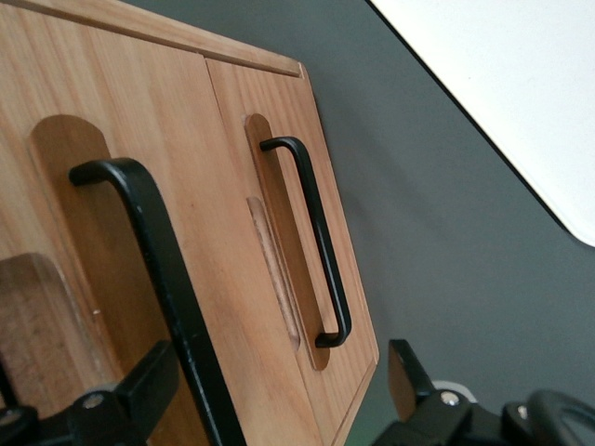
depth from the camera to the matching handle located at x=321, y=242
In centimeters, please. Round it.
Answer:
The matching handle located at x=321, y=242 has a depth from the camera of 27 cm.
